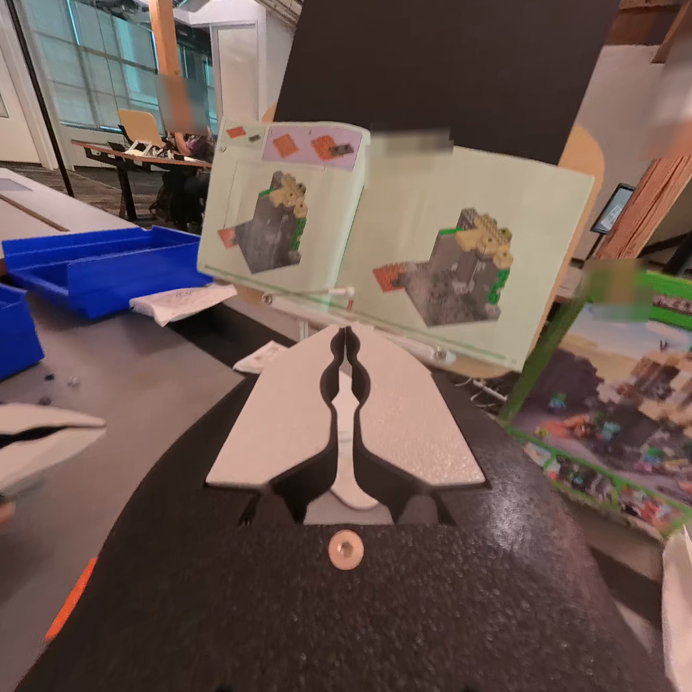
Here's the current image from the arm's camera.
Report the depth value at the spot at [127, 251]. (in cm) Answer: I'd estimate 68.9 centimeters.
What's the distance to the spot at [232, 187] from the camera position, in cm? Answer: The camera is 33.3 centimeters from the spot at [232, 187].
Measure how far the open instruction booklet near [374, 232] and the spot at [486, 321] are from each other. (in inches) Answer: About 5.4 inches, straight-line.
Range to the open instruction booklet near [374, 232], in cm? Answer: I'd estimate 28.7 centimeters.
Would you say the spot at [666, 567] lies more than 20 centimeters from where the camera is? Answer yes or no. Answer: yes
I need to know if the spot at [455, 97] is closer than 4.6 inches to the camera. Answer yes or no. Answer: no
